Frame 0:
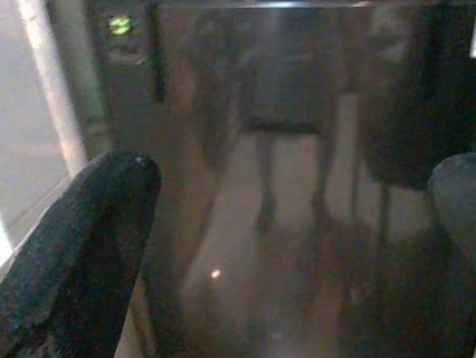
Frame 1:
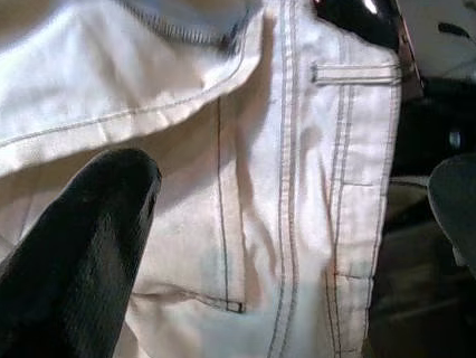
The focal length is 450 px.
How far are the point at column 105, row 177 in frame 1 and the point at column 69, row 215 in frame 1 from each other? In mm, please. 14
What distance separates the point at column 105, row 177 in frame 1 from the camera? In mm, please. 87
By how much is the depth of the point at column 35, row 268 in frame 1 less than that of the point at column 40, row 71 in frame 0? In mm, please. 480
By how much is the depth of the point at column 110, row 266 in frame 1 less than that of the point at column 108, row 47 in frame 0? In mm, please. 463
